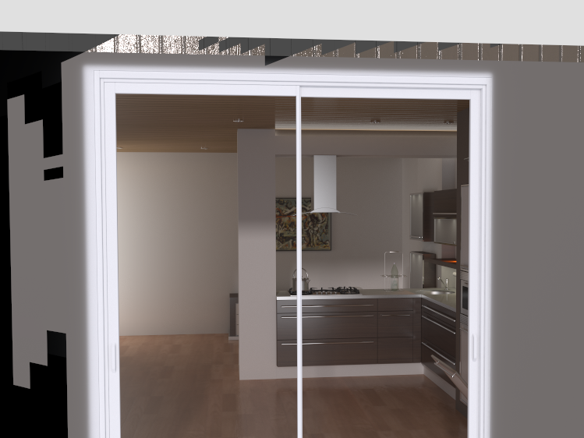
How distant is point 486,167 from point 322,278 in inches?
256

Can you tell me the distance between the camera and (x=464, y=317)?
6.04m

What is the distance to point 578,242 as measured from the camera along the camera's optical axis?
4168 mm

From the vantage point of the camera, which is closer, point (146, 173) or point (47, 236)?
point (47, 236)

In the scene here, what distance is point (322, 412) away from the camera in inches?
243

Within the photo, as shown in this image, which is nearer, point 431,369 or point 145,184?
point 431,369

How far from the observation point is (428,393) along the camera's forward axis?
6820 millimetres

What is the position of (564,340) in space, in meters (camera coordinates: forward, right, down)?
(4.16, 1.66, 0.74)

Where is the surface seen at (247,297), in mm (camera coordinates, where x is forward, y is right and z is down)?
(7433, -478, 844)

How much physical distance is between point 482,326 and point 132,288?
7.01 metres

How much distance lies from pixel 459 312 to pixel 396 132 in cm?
232

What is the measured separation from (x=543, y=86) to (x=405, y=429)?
3017 mm

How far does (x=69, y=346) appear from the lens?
153 inches

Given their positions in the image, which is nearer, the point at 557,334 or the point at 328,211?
the point at 557,334

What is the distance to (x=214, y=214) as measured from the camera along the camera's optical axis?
406 inches

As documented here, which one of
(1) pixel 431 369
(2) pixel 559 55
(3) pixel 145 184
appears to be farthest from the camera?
(3) pixel 145 184

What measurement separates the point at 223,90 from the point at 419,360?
459 cm

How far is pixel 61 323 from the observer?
3.89 metres

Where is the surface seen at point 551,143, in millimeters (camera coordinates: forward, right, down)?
(4145, 1561, -457)

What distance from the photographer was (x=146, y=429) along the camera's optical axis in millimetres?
5752

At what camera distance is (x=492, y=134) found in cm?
411

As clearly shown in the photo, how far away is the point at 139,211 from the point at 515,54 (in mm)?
7114

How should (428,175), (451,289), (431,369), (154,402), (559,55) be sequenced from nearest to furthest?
(559,55)
(154,402)
(431,369)
(451,289)
(428,175)
